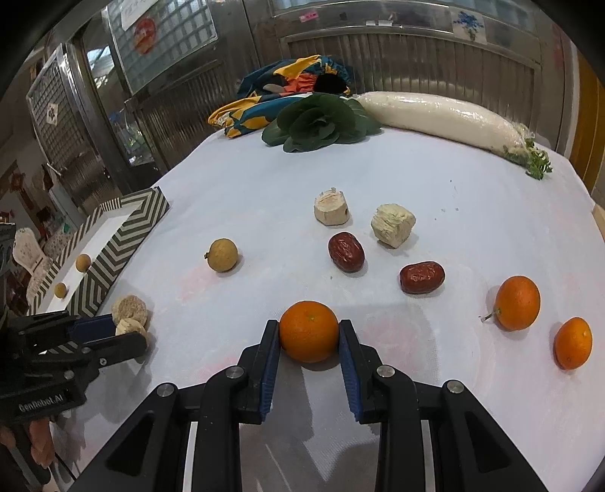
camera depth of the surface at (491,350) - 3.8 in
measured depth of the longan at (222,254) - 6.4 in
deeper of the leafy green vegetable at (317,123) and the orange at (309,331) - the leafy green vegetable
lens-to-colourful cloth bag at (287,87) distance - 16.1 in
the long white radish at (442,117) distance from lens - 9.5 in
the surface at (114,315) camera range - 5.3 in
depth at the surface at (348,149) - 10.7 in
